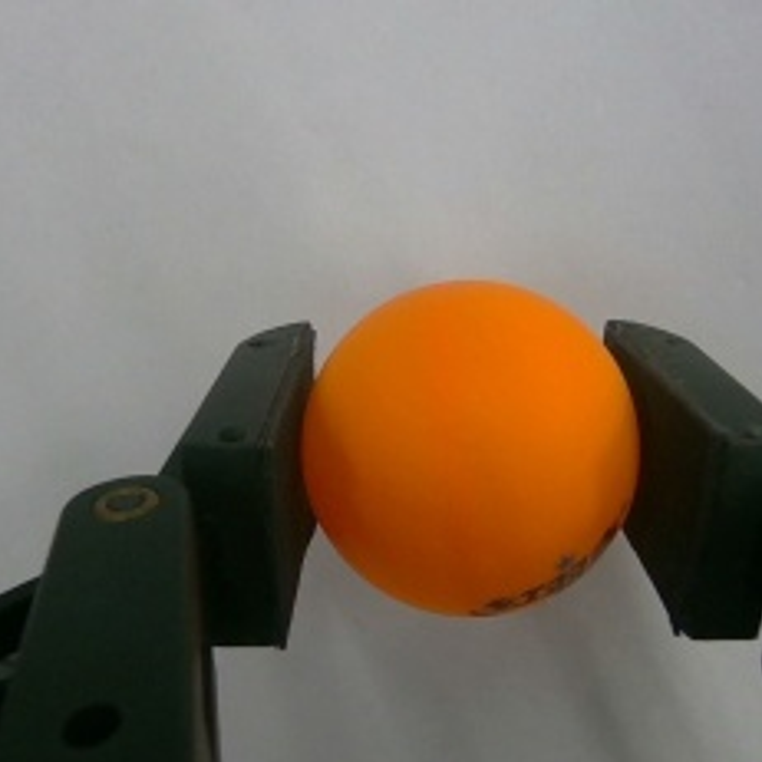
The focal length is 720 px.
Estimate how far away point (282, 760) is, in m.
0.124
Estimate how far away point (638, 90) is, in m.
0.127
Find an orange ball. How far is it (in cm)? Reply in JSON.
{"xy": [473, 443], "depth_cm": 8.0}
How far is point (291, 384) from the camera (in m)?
0.089
